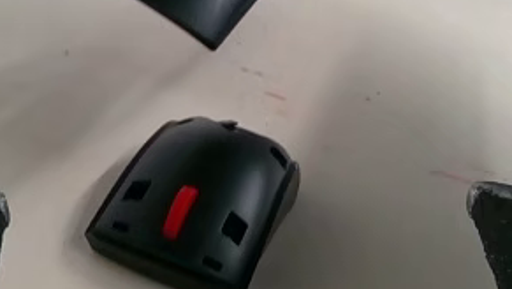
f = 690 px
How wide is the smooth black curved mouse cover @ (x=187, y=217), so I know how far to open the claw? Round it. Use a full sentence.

The width across the smooth black curved mouse cover @ (x=187, y=217) works out to 6 cm.

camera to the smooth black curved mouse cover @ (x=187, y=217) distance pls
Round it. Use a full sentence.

Seen from the camera, the smooth black curved mouse cover @ (x=187, y=217) lies at a depth of 23 cm.

